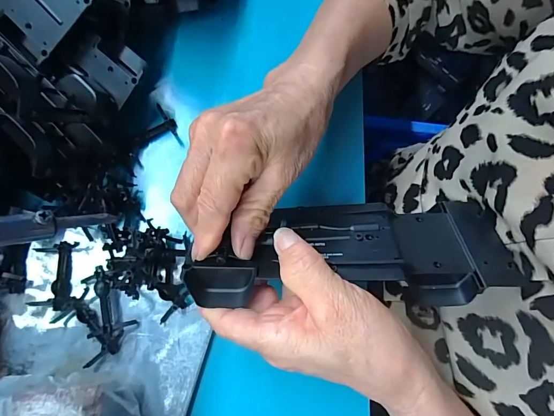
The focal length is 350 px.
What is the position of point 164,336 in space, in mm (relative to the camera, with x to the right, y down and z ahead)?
(-83, 95, 257)

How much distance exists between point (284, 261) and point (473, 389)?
151 millimetres

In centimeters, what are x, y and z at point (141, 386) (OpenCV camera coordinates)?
(-9.6, 12.6, 24.8)

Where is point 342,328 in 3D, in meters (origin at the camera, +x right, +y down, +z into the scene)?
(0.033, 0.061, 0.177)

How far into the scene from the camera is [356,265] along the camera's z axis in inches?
8.18

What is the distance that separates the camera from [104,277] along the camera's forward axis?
0.851 feet

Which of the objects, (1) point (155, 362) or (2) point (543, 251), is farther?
(1) point (155, 362)

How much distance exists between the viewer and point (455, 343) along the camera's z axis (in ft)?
0.782

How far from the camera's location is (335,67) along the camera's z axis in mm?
226

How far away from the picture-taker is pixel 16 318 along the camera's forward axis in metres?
0.261

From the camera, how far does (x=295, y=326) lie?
188 mm

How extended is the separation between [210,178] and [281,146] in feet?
0.139

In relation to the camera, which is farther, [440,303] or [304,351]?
[440,303]

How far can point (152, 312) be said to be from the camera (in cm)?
26.3

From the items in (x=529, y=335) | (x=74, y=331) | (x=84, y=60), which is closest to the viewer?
(x=529, y=335)

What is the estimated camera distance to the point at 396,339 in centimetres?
17.9

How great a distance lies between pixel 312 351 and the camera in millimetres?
177

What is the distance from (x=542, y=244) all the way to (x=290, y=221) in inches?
5.71

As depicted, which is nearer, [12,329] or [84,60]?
[12,329]

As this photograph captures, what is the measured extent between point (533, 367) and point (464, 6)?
0.812 feet

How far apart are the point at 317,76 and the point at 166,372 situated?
0.227 metres

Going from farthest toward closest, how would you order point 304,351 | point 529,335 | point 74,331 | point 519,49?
1. point 74,331
2. point 519,49
3. point 529,335
4. point 304,351

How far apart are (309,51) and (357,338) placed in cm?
18.0
